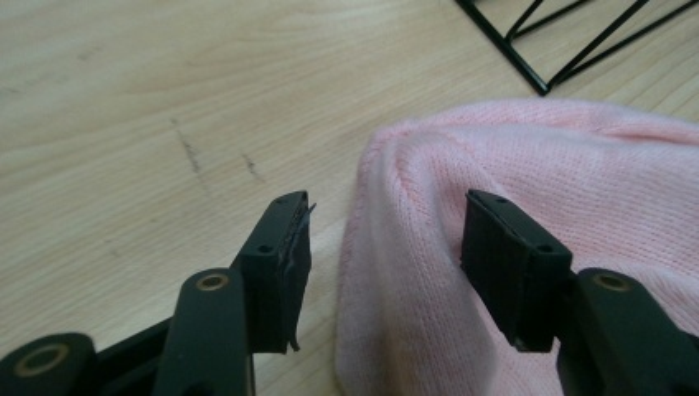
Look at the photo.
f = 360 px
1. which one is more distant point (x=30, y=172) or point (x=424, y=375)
Point (x=30, y=172)
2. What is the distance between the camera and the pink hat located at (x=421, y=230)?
9.2 centimetres
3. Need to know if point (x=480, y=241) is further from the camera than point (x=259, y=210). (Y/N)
N
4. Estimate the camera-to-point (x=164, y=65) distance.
17.1 centimetres
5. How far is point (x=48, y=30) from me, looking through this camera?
17.5 centimetres
